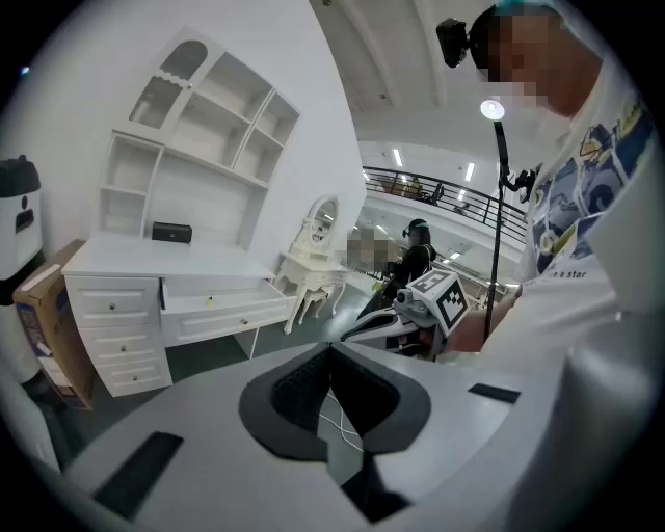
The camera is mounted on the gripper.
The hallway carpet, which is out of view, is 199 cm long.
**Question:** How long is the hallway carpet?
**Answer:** 199 cm

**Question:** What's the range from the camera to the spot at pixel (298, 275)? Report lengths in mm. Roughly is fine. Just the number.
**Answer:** 1433

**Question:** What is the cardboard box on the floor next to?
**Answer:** The white desk

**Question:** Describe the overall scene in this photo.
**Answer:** A wide-angle view shows a bright indoor space with a white desk and hutch against a white wall, and an ornate white vanity table further back. A person in a patterned white shirt stands close by on the right, and another person in dark clothing is in the background near a railing. Dark gripper jaws fill the bottom centre of the view.

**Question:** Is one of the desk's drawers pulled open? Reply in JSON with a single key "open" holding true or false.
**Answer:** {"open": true}

